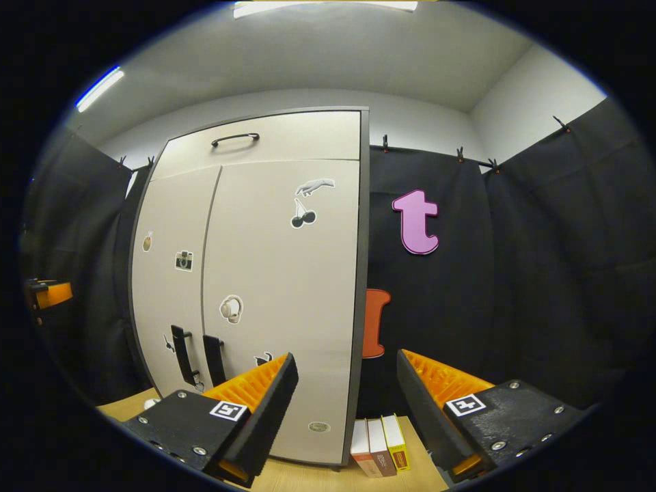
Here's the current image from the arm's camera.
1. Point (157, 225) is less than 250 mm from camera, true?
No.
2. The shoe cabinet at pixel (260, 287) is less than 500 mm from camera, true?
Yes.
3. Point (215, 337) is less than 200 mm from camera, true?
No.
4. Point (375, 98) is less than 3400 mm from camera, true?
Yes.
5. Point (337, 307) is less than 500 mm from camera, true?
Yes.
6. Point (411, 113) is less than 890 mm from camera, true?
No.
